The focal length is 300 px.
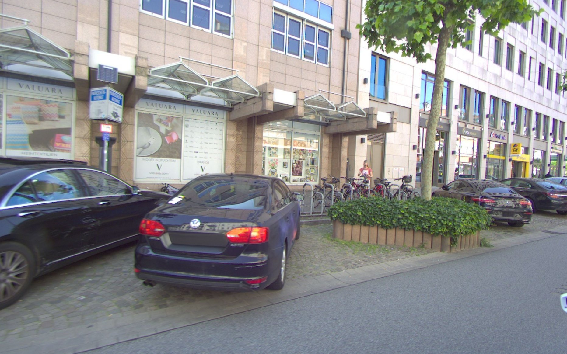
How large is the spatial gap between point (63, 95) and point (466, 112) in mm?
26087

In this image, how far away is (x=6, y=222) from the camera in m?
3.15

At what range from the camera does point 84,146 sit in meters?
10.3

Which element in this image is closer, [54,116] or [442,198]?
[442,198]

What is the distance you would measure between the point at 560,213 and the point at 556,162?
31637mm

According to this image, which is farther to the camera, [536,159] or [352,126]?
[536,159]

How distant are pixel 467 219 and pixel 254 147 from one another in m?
9.37

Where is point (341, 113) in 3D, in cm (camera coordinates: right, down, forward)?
(278, -293, 1436)

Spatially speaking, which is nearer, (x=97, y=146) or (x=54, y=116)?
(x=54, y=116)

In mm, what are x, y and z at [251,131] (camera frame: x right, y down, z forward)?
(-1470, -2011, 13838)

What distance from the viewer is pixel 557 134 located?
35874 mm

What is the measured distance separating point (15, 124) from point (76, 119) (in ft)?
5.33

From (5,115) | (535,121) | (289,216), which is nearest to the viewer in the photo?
(289,216)

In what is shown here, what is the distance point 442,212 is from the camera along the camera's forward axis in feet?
20.3

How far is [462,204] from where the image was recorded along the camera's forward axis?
265 inches

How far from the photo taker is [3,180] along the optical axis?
3.32 m

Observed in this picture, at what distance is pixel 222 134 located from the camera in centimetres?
1309

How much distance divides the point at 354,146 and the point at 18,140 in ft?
48.2

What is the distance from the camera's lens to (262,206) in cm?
373

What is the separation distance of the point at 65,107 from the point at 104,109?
4.03 meters

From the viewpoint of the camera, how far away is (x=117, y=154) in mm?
10865

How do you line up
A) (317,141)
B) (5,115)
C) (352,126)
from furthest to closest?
(317,141) > (352,126) > (5,115)

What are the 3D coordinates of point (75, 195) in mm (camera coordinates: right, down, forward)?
(-2885, 244, 4166)
